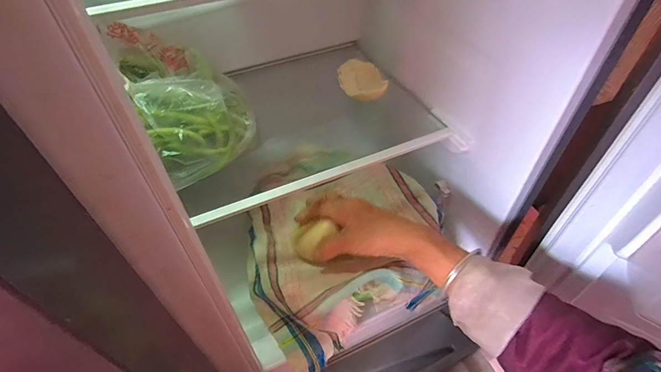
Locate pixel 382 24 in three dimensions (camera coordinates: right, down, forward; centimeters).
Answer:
(7.4, -23.0, 51.1)

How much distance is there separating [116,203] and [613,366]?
343 mm

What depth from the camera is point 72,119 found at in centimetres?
14.1

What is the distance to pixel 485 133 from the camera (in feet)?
1.296

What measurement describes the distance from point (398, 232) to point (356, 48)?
1.158 ft

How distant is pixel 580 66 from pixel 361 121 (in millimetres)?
373

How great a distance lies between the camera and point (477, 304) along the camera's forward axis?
0.325 m

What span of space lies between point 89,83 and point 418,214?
1.289 ft

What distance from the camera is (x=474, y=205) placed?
1.508 ft

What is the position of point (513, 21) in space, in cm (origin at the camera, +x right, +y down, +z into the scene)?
(16.2, -14.5, 31.7)

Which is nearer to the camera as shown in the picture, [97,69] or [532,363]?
[97,69]

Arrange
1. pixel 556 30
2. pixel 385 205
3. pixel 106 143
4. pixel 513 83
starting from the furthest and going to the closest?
pixel 385 205 > pixel 513 83 > pixel 556 30 > pixel 106 143

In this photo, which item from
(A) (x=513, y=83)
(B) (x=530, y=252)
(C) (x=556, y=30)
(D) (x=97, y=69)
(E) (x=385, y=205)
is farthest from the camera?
(E) (x=385, y=205)

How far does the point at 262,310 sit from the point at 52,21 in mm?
389

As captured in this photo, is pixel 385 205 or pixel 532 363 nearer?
pixel 532 363

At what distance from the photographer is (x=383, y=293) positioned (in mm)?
381

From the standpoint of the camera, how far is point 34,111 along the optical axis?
0.441 feet

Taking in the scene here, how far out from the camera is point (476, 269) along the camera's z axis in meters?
0.326

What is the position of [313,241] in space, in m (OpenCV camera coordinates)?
(-0.020, 0.065, 0.420)

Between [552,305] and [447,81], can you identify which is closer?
[552,305]

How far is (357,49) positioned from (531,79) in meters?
0.318

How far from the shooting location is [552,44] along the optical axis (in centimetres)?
29.7

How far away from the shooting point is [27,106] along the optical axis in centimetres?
13.2
